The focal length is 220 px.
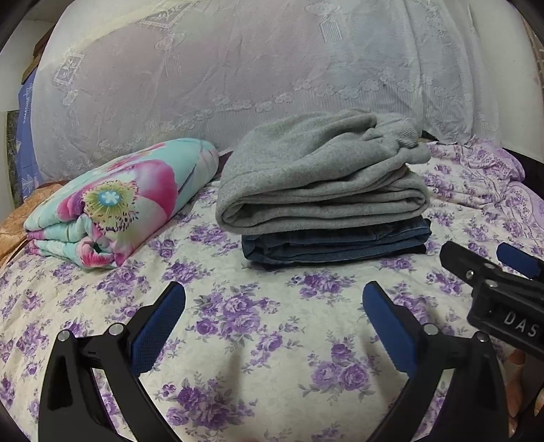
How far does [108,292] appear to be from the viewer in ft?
0.601

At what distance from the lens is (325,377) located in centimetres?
12.0

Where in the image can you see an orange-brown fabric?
(15, 211)

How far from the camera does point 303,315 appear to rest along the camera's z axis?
179 mm

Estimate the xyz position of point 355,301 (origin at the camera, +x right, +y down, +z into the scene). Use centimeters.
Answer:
(7.9, 7.6, 18.4)

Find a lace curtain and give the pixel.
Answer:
(275, 63)

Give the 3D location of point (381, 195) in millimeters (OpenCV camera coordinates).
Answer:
(112, -26, 202)

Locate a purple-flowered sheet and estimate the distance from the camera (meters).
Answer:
(240,320), 0.179 meters

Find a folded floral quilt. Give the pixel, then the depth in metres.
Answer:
[117,204], 0.234 metres

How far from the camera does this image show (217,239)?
0.308 meters

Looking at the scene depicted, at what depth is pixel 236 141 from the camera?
56.8 centimetres

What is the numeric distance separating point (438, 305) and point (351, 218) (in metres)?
0.130

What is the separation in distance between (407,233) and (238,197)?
19.9 cm

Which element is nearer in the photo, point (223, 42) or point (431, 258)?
point (431, 258)

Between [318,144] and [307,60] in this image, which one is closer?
[318,144]

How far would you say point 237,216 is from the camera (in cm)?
20.1

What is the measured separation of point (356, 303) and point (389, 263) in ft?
0.265

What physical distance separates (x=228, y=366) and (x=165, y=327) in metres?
0.081

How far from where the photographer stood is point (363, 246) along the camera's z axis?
0.232m

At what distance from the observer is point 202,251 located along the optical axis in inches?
10.97

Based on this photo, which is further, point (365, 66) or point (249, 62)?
point (249, 62)
